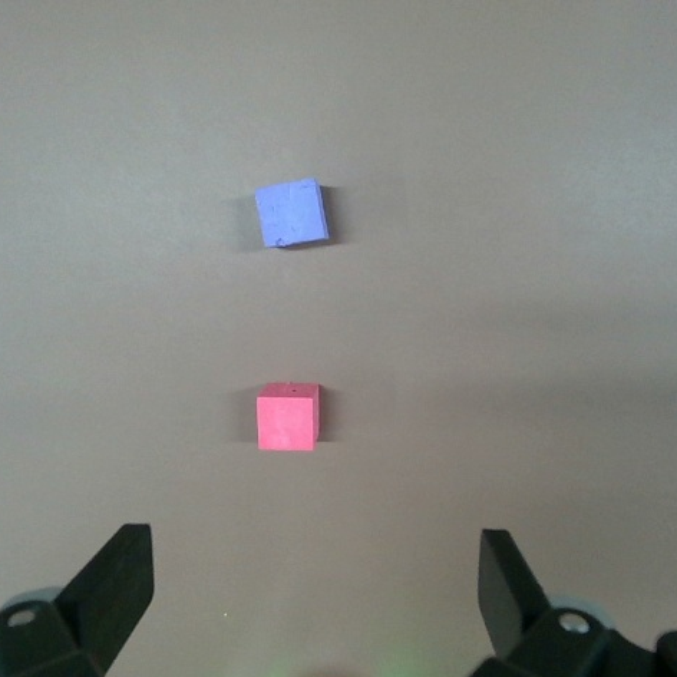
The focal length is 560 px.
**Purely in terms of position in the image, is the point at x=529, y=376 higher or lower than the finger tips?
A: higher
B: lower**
A

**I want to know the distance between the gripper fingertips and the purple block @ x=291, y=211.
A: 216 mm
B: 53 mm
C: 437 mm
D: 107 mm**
C

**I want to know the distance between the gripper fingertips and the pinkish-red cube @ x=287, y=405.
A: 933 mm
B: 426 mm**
B

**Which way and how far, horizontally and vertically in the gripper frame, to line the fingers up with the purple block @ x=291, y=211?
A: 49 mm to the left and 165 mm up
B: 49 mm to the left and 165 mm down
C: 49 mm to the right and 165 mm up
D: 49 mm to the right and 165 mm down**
A

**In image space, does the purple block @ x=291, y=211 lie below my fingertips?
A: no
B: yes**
A

